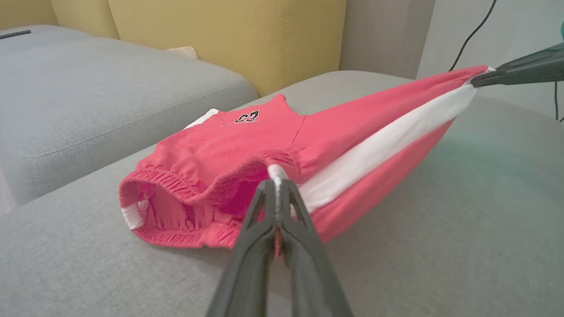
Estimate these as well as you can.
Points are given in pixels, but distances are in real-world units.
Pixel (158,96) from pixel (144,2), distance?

roughly 70.3 centimetres

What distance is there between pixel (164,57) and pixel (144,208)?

roughly 76.1 centimetres

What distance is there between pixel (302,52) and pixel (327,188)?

roughly 66.4 centimetres

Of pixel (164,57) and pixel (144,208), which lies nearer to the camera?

pixel (144,208)

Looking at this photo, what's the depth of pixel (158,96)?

roughly 56.8 centimetres

